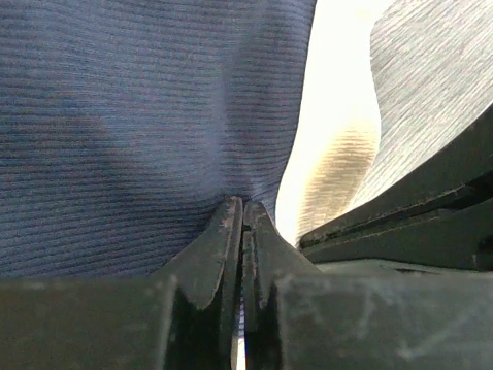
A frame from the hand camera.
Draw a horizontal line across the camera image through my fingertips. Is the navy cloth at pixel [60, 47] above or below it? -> Above
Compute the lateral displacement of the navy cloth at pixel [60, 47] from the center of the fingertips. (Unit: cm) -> 4.2 cm to the left
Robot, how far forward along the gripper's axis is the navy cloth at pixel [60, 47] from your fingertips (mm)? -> About 5 mm
